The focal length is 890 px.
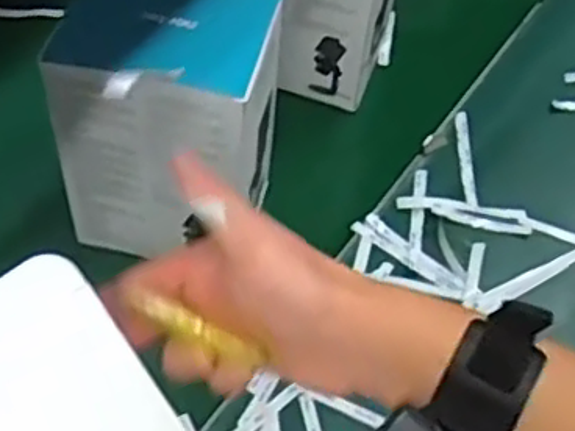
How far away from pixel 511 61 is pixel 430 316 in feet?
1.954

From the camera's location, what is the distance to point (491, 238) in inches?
31.69

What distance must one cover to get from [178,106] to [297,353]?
254 millimetres

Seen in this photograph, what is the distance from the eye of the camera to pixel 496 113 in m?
0.888

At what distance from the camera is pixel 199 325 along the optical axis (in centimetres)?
43.2

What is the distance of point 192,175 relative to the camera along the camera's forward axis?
40.8cm

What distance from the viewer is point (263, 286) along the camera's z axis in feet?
1.309

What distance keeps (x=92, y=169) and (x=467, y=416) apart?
401 millimetres

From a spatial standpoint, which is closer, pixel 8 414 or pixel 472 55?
pixel 8 414

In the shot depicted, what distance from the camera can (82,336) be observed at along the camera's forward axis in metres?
0.420

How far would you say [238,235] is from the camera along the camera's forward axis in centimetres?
39.5

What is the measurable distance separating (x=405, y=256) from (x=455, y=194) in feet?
0.291

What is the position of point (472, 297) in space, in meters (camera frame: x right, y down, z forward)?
(0.154, 0.068, 0.758)

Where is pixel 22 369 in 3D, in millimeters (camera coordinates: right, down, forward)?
(-123, 71, 411)

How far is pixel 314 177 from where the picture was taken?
1.127 meters

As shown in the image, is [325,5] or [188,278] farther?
[325,5]

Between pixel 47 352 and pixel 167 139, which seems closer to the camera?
pixel 47 352

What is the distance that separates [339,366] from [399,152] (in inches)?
30.16

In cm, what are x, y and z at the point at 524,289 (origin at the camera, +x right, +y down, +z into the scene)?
(20.0, 6.2, 77.2)

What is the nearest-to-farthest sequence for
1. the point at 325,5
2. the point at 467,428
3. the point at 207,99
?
the point at 467,428 < the point at 207,99 < the point at 325,5

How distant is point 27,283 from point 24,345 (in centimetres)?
2.9

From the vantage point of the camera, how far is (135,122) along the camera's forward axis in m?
0.629

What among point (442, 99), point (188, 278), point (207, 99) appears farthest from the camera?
point (442, 99)
